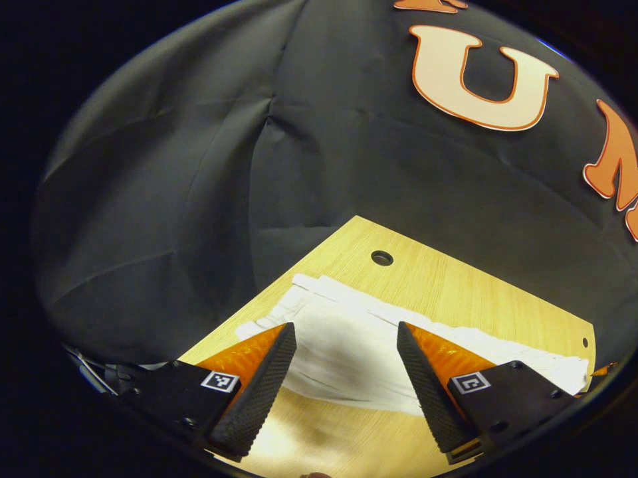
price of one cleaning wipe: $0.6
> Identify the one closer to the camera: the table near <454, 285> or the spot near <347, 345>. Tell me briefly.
The spot near <347, 345>.
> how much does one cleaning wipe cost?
$0.6
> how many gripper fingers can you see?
there are two gripper fingers.
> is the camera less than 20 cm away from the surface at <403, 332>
yes
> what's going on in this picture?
a two-fingered gripper is held over a light wooden table with a white cloth lying on it, in front of a black backdrop with big letters on it.
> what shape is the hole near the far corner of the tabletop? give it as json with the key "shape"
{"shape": "round"}
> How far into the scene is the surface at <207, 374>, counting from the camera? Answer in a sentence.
I'd estimate 6.8 cm.
